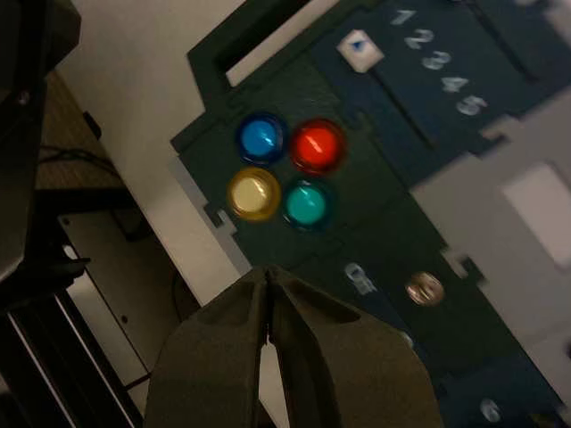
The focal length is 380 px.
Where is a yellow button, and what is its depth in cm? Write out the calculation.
Position in the image: (253, 186)
Opposite edges: (228, 194), (279, 194)
Span in pixels = 279 - 228 = 51 px
True span ≈ 3.0 cm
Distance from the camera = focal length · true span / span in pixels = 380 · 3.0 / 51 = 22.4 cm
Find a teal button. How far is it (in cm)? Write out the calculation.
Position in the image: (306, 200)
Opposite edges: (306, 185), (306, 226)
Span in pixels = 226 - 185 = 41 px
True span ≈ 2.3 cm
Distance from the camera = focal length · true span / span in pixels = 380 · 2.3 / 41 = 21.3 cm
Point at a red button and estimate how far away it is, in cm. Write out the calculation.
Position in the image: (318, 135)
Opposite edges: (318, 119), (318, 173)
Span in pixels = 173 - 119 = 54 px
True span ≈ 3.0 cm
Distance from the camera = focal length · true span / span in pixels = 380 · 3.0 / 54 = 21.1 cm
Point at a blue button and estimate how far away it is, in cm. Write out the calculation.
Position in the image: (261, 134)
Opposite edges: (261, 115), (261, 163)
Span in pixels = 163 - 115 = 48 px
True span ≈ 2.8 cm
Distance from the camera = focal length · true span / span in pixels = 380 · 2.8 / 48 = 22.2 cm
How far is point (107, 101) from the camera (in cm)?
34.6
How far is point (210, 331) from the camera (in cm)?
8.5
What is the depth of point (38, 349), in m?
0.317
